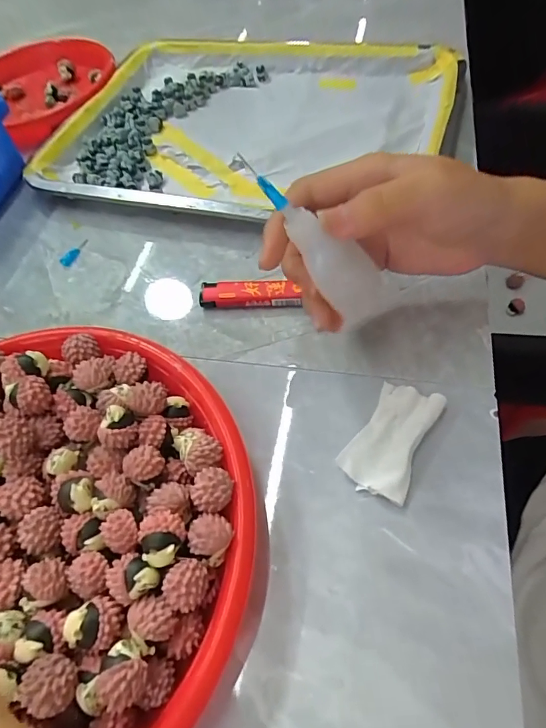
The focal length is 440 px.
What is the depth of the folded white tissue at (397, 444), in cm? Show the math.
Endpoints: (410, 385), (365, 491)
Actual size ≈ 6.1 cm
Size in pixels = √((410 - 365)² + (491 - 385)²) = 115 px
Distance from the camera = focal length · actual size / size in pixels = 440 · 6.1 / 115 = 23.3 cm
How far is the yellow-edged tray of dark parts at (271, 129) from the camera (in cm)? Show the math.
Endpoints: (46, 143), (452, 151)
Actual size ≈ 36.3 cm
Size in pixels = √((452 - 46)² + (151 - 143)²) = 406 px
Distance from the camera = focal length · actual size / size in pixels = 440 · 36.3 / 406 = 39.3 cm
